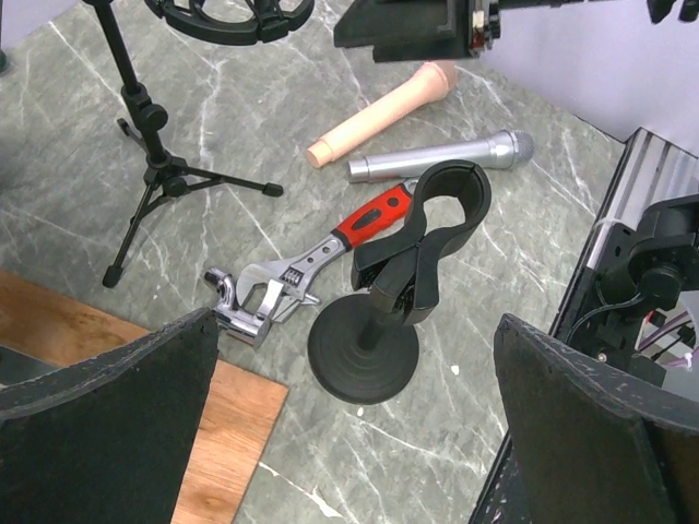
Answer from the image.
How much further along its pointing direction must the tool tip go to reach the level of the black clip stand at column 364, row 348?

about 0.143 metres

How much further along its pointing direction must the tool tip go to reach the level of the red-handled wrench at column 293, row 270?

about 0.218 metres

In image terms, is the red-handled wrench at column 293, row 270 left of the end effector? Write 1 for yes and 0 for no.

1

